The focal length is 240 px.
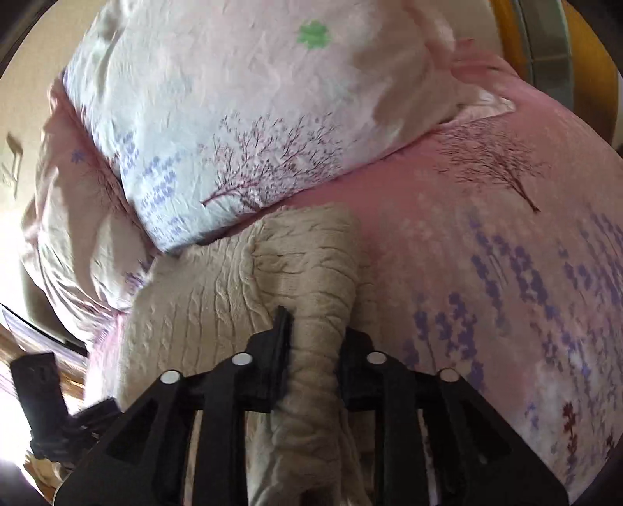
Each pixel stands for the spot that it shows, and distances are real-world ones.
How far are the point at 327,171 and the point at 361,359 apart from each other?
16.0 cm

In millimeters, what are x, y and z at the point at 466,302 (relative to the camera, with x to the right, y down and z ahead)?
(88, 28, 114)

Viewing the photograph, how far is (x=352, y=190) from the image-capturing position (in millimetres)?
201

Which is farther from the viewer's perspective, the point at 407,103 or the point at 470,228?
the point at 407,103

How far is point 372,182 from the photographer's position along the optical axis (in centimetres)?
19.5

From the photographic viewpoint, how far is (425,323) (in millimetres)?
121

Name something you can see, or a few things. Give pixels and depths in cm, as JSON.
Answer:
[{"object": "sweater", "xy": [312, 273], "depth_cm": 12.7}]

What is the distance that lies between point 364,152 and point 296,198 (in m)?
0.083

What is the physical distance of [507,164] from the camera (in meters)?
0.133

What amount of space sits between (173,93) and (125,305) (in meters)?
0.326

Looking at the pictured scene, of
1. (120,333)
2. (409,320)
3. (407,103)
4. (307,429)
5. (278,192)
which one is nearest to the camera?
(307,429)

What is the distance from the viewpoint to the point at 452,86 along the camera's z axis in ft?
0.581

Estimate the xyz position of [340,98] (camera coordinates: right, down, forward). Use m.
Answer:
(0.021, -0.111, 0.146)

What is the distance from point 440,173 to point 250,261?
0.525 ft

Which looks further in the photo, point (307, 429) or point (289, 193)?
point (289, 193)

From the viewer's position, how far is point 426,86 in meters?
0.158

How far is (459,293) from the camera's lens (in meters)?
0.119

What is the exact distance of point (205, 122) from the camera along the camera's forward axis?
0.155 m
